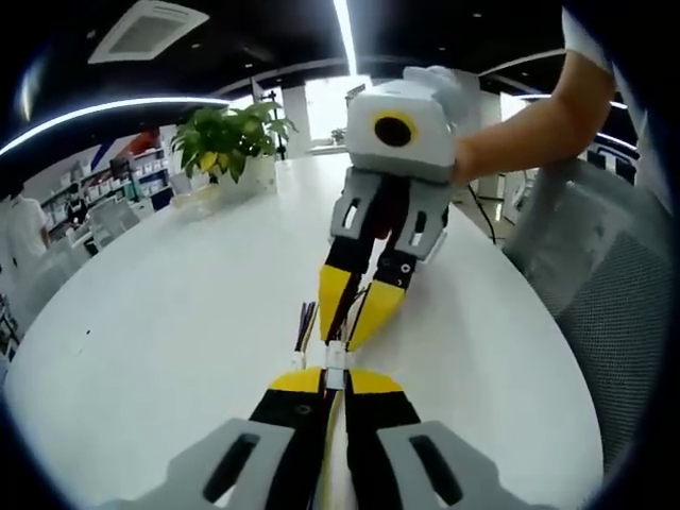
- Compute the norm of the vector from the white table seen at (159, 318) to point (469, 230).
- 45.5 centimetres
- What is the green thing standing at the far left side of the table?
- A leafy potted plant
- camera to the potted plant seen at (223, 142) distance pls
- 48.0 centimetres
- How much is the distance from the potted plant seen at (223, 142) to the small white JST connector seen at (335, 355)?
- 59.9 centimetres
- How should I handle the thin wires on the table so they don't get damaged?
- Grip the connector, don't yank wires
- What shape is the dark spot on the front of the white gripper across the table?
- Round
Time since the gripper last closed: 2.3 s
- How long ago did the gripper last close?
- The gripper last closed 2.3 s ago.
